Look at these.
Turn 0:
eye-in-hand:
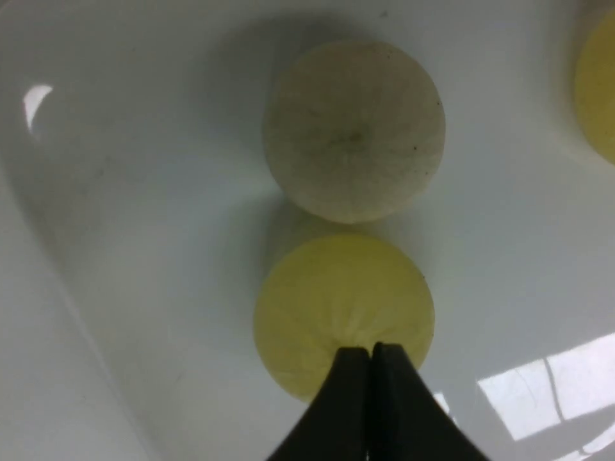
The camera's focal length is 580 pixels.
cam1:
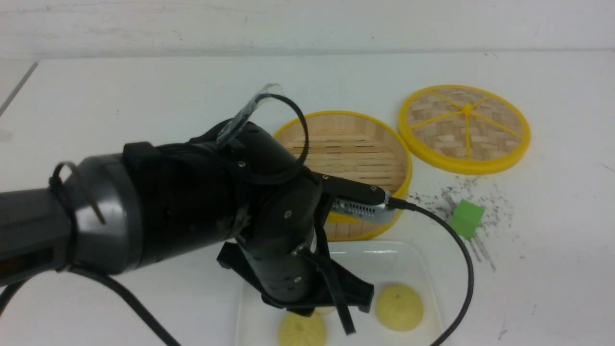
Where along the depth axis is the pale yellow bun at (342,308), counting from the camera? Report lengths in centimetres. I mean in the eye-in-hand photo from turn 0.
15.7

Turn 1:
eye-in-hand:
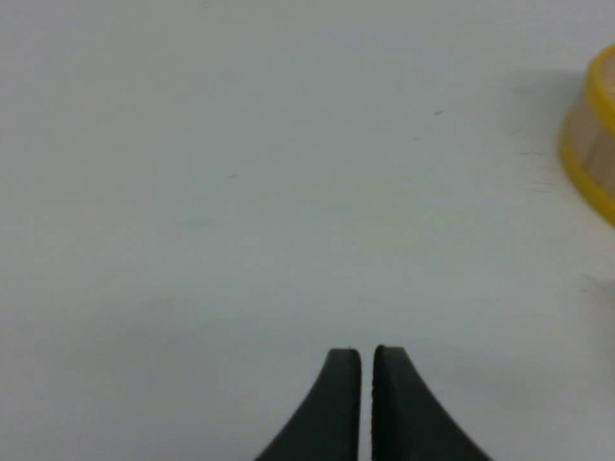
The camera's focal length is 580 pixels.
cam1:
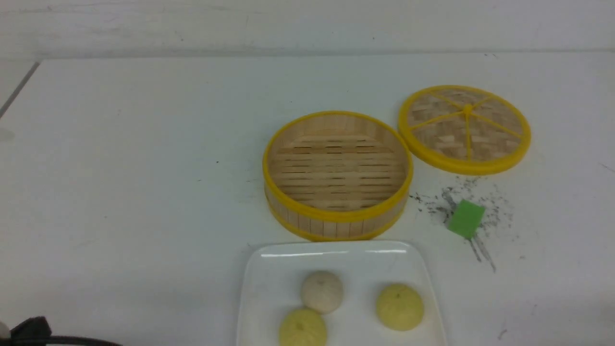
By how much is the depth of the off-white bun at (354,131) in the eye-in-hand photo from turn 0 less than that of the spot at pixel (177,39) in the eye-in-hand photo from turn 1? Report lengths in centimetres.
35.0

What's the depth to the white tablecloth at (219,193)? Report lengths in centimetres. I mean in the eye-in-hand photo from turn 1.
36.9

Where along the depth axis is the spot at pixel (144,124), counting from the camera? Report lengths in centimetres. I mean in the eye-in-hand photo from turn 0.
18.7

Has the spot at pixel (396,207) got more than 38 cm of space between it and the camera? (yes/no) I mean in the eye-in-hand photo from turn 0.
no

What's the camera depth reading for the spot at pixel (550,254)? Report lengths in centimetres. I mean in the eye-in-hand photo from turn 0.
19.0

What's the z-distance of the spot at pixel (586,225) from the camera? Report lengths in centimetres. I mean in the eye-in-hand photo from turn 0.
18.8

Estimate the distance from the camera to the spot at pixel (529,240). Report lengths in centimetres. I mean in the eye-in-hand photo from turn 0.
18.9

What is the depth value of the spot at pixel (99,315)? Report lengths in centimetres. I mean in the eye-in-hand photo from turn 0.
20.2

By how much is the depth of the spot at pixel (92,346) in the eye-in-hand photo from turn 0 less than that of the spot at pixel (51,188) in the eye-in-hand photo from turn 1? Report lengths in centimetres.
15.4

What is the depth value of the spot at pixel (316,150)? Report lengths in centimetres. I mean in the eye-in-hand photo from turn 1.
40.9

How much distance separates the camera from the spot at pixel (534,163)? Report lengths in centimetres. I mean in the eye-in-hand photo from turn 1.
42.4

